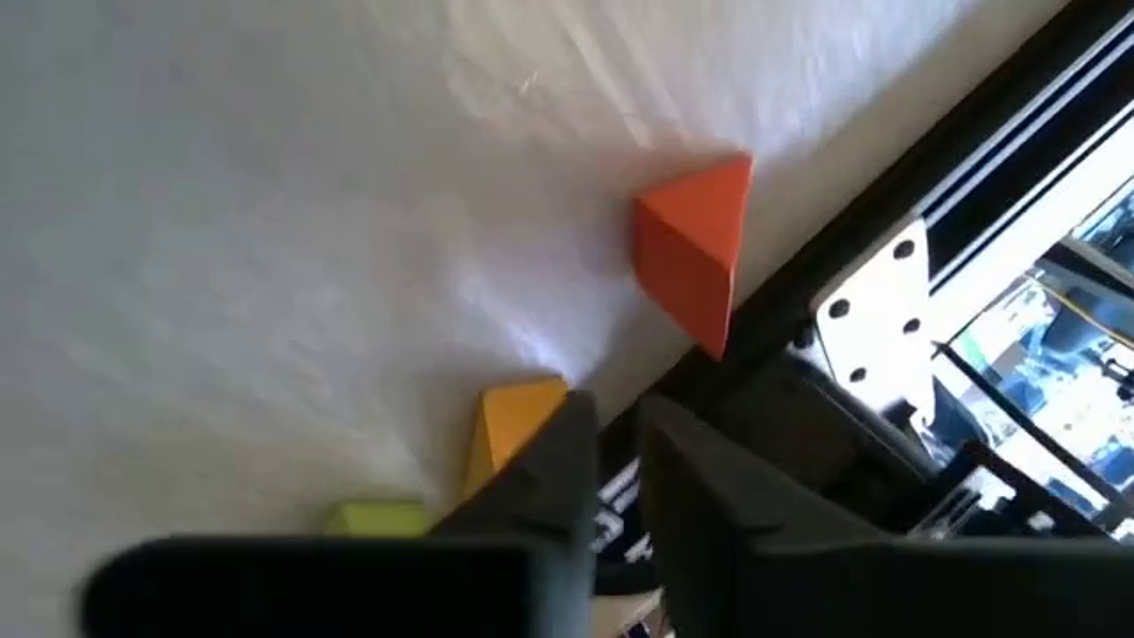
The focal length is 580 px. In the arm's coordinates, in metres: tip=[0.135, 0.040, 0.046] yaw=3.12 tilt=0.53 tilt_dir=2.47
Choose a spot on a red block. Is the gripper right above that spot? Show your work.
Red block: at (691, 210)
Going straight down, the gripper lands at: (512, 260)
Error right in the picture ≈ 0.048 m
Error up in the picture ≈ 0.010 m
Picture right, in the arm's axes = (cos(yaw), sin(yaw)) = (cos(3.12), sin(3.12)) = (-1.000, 0.022)
Picture up, in the arm's axes = (-sin(yaw), cos(yaw)) = (-0.022, -1.000)
Move = error right · picture right + error up · picture up = 0.048 · (-1.000, 0.022) + 0.010 · (-0.022, -1.000) = (-0.048, -0.009) m
Goal = tip + move = (0.135, 0.040) + (-0.048, -0.009) = (0.087, 0.031) m
Distance to move = √((-0.048)² + (-0.009)²) = 0.049 m
Lined up (within 0.02 m)? 0.049 ≥ 0.02, so no
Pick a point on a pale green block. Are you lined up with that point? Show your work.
Pale green block: at (364, 520)
Going straight down, the gripper lands at: (512, 260)
Error right in the picture ≈ -0.055 m
Error up in the picture ≈ -0.069 m
Picture right, in the arm's axes = (cos(yaw), sin(yaw)) = (cos(3.12), sin(3.12)) = (-1.000, 0.022)
Picture up, in the arm's axes = (-sin(yaw), cos(yaw)) = (-0.022, -1.000)
Move = error right · picture right + error up · picture up = -0.055 · (-1.000, 0.022) + (-0.069) · (-0.022, -1.000) = (0.057, 0.068) m
Goal = tip + move = (0.135, 0.040) + (0.057, 0.068) = (0.192, 0.108) m
Distance to move = √(0.057² + 0.068²) = 0.089 m
Lined up (within 0.02 m)? 0.089 ≥ 0.02, so no
